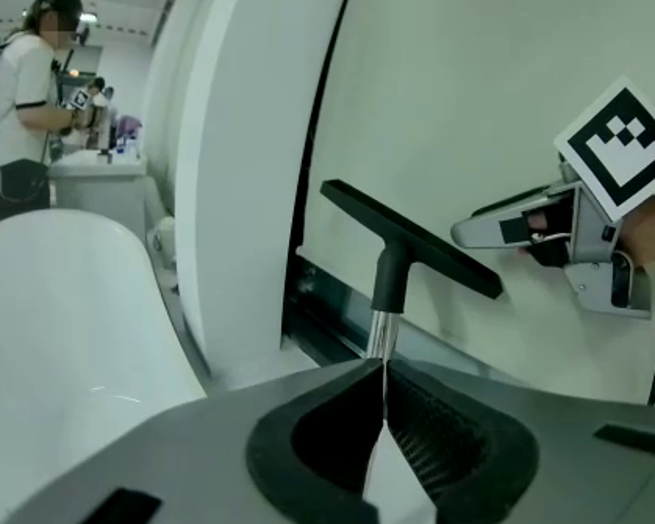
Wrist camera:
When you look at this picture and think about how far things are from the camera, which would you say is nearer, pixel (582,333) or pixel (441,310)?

pixel (582,333)

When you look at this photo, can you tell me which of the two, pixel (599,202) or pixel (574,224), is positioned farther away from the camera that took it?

pixel (574,224)

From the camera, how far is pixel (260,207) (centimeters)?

45.3

